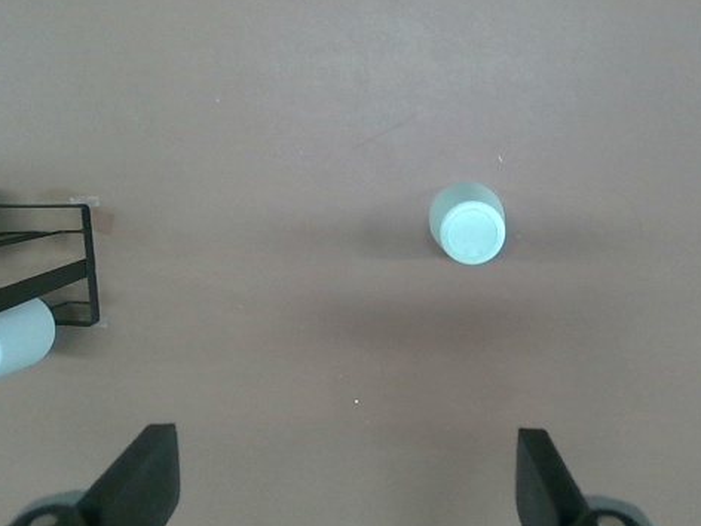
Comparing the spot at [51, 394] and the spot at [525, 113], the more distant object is the spot at [51, 394].
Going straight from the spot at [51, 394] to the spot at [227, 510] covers 0.239 m.
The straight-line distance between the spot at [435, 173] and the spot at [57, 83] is 0.395 m.
